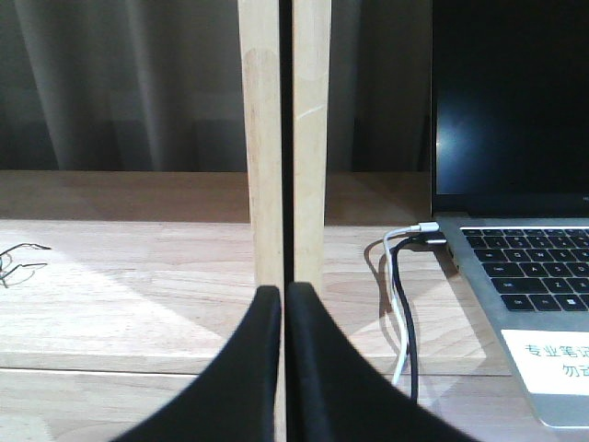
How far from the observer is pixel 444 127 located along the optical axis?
0.438 meters

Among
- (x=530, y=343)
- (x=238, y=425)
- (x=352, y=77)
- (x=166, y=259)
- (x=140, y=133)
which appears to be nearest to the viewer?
(x=238, y=425)

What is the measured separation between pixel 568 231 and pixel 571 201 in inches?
1.80

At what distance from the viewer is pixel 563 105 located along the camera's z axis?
43.5cm

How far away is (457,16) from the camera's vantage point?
1.408 feet

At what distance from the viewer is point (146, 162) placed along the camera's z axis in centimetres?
66.4

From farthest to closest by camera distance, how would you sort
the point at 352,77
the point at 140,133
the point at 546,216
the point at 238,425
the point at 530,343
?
the point at 140,133 > the point at 352,77 > the point at 546,216 > the point at 530,343 > the point at 238,425

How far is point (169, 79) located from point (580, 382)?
1.776 feet

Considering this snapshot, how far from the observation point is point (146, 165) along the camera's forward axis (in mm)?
665

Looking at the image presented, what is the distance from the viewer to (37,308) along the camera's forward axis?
0.350 m

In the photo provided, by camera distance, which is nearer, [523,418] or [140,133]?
[523,418]

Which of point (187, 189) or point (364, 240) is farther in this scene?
point (187, 189)

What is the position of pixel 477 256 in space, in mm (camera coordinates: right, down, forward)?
(162, 46, 382)

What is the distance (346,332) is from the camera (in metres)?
0.328

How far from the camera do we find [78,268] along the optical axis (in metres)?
0.392

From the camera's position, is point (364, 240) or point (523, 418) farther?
point (364, 240)

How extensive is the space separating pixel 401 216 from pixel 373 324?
0.161 m

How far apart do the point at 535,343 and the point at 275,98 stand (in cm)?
24.2

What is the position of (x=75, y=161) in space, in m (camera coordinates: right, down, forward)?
(-0.296, -0.058, 0.651)

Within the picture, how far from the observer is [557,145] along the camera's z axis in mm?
437

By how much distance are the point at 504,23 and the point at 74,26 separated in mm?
497

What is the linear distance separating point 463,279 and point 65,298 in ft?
1.033

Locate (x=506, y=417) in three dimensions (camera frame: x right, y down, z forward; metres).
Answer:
(0.157, 0.152, 0.322)
